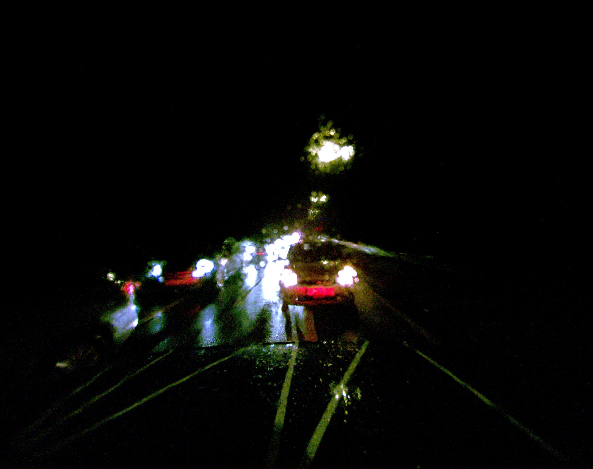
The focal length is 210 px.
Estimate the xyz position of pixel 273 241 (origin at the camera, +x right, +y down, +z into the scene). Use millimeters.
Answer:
(-1726, 311, 15233)

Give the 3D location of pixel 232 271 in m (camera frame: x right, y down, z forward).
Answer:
(-2.39, 1.26, 7.67)

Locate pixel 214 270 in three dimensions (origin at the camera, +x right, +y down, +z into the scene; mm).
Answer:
(-2447, 992, 6094)

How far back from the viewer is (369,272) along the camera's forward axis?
8270 mm

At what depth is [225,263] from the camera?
6.82 meters

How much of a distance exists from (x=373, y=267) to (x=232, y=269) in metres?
6.07

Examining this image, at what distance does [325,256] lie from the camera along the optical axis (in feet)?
20.0

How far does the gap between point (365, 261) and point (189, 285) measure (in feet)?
27.7

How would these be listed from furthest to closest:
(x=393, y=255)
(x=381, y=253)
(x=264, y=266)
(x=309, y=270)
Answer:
(x=264, y=266) → (x=381, y=253) → (x=393, y=255) → (x=309, y=270)

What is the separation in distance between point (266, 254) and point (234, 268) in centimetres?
580

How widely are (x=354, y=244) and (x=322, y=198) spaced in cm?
3778

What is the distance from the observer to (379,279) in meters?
7.06

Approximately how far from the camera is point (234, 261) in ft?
25.5

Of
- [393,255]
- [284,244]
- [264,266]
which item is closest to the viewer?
[393,255]

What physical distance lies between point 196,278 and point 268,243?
8.13 meters

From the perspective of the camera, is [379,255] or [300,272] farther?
[379,255]

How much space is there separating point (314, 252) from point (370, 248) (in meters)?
6.34

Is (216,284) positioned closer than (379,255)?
Yes

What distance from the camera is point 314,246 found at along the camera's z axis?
18.5ft

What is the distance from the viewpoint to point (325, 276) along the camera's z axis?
13.7ft

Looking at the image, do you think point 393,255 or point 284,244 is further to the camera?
point 284,244

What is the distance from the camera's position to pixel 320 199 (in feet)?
170

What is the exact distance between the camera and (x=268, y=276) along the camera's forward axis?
861 centimetres
